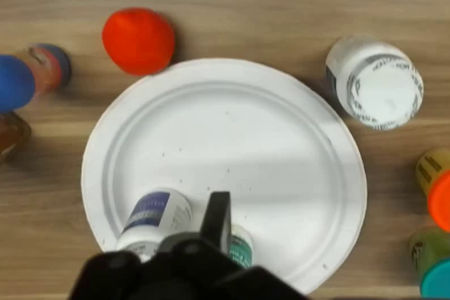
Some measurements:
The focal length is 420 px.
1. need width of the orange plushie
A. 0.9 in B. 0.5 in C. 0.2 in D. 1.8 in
D
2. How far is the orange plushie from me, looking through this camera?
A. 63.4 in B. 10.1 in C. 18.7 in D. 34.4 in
B
